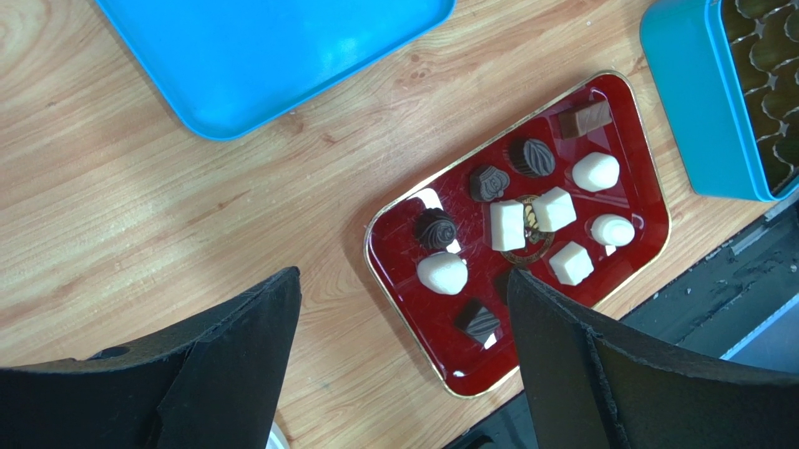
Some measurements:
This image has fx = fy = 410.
How far away from the viewer does the red tray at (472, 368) sit? Tell me briefly.
=> Its depth is about 31.9 centimetres.
The gripper needs to line up with the red tray; what side-to-side move does that take? Tell me briefly.
=> Probably 5.4 centimetres right.
